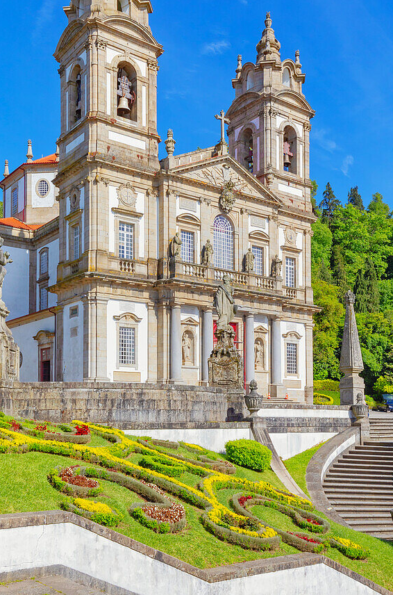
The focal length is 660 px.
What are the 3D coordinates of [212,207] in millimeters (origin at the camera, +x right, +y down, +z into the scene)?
(898, -4953, 36108)

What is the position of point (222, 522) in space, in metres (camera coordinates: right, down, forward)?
(0.39, 3.40, 10.07)

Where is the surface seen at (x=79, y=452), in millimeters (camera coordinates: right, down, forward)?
(-2062, 2720, 11658)

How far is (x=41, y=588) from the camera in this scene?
22.9 feet

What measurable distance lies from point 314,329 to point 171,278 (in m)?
23.2

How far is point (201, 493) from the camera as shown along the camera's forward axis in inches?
448

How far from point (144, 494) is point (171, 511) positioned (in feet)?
2.54

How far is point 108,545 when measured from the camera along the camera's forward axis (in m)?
7.76

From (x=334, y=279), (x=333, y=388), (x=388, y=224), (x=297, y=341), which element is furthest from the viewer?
(x=388, y=224)

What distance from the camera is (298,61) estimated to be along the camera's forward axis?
142 feet

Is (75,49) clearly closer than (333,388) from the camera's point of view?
Yes

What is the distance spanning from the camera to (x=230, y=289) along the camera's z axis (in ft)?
75.2

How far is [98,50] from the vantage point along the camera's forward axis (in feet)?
108

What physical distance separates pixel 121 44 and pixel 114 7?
79.2 inches

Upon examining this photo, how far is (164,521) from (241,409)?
11.3 meters

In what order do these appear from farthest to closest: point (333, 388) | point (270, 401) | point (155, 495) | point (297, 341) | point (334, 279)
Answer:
point (334, 279), point (333, 388), point (297, 341), point (270, 401), point (155, 495)

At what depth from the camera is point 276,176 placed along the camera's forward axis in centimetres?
4038

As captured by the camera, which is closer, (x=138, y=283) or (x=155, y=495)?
(x=155, y=495)

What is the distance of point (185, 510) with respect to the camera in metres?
10.4

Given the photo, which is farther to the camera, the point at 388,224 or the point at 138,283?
the point at 388,224

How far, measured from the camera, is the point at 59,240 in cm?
3543

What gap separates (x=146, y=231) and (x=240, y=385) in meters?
14.3

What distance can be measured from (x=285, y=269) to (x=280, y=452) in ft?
66.3
